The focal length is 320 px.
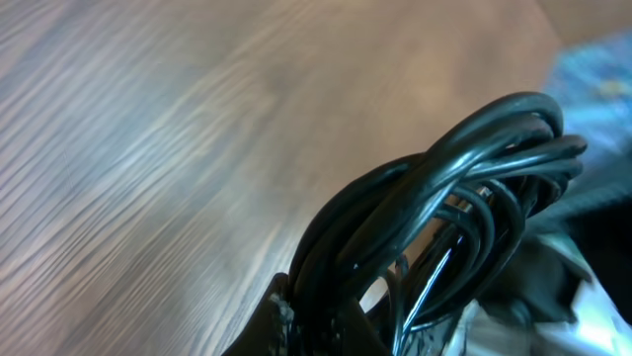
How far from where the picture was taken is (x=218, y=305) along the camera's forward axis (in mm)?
328

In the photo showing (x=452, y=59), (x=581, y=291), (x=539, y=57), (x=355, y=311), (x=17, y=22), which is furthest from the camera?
(x=539, y=57)

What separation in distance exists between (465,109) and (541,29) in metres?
0.295

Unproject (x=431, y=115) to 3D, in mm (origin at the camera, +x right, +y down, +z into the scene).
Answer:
(169, -94, 476)

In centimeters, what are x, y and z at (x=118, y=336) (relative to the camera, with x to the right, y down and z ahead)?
(-18.0, 14.3, 28.8)

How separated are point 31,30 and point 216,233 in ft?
0.782

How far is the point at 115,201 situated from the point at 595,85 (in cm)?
91.3

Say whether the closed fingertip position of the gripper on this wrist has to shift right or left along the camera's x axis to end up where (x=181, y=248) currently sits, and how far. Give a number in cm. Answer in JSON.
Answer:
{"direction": "left", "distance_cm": 13.3}

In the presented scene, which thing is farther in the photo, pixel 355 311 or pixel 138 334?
pixel 138 334

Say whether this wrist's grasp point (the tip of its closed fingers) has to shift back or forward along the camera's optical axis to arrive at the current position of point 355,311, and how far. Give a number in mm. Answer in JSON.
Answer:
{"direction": "back", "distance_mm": 25}

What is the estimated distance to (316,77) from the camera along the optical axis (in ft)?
1.289

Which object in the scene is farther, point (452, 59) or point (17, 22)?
point (452, 59)

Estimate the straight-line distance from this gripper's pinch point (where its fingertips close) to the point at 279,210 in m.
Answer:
0.271

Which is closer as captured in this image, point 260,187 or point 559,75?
point 260,187

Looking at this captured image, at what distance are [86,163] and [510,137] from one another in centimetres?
32.5

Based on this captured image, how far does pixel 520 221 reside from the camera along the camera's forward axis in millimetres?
119

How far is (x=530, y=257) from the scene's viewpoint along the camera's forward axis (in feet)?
1.036

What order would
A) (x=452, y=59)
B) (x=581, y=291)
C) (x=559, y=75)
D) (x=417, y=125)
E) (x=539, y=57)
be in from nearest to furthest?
(x=581, y=291) → (x=417, y=125) → (x=452, y=59) → (x=539, y=57) → (x=559, y=75)

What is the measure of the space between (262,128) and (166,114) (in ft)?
0.321

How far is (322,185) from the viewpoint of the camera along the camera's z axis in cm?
38.9

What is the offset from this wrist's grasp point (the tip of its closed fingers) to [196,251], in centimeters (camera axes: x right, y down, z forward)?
(-12.0, 4.0, 22.6)

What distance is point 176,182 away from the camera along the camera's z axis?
1.037ft

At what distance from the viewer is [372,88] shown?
16.93 inches

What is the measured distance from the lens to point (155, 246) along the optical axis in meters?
0.305

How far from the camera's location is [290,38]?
38.0cm

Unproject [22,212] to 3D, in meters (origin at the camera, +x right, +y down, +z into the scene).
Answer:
(-0.244, 0.028, 0.263)

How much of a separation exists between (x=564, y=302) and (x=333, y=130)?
0.293 meters
